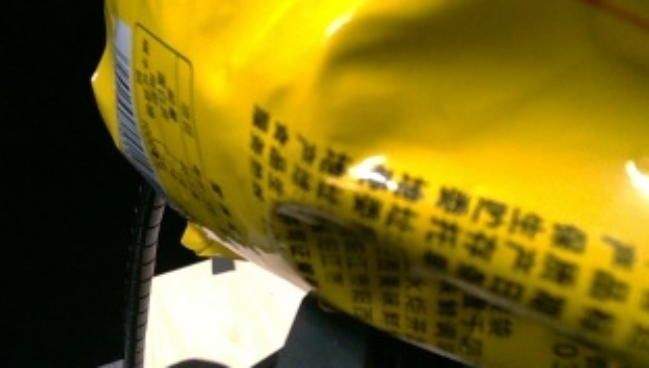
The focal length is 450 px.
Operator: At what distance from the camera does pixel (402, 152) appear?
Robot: 5.5 cm
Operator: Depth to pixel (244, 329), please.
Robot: 33.6 cm
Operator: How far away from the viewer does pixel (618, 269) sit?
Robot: 4.6 cm
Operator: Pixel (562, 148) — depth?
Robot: 5.1 cm
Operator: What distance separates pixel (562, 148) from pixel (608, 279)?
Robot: 1.5 cm
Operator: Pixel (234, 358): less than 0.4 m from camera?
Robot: yes
